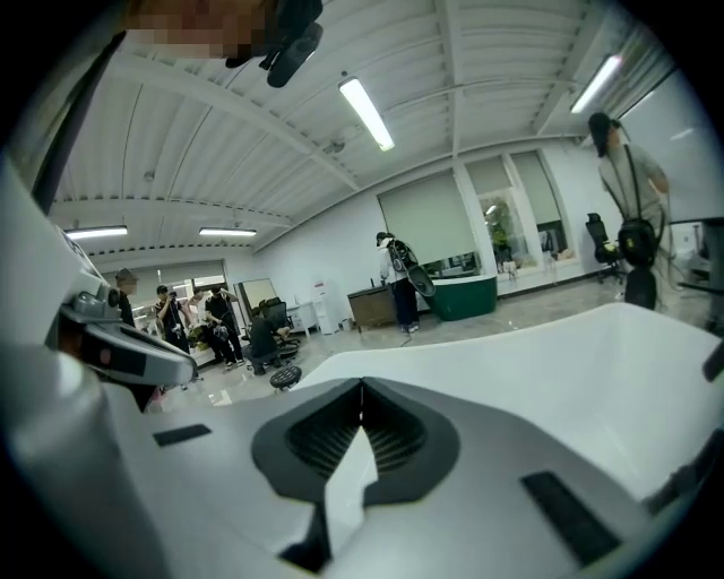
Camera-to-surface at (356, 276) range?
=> Around 3.67m.
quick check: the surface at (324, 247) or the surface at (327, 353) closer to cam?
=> The surface at (327, 353).
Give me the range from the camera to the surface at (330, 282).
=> Around 3.94m.
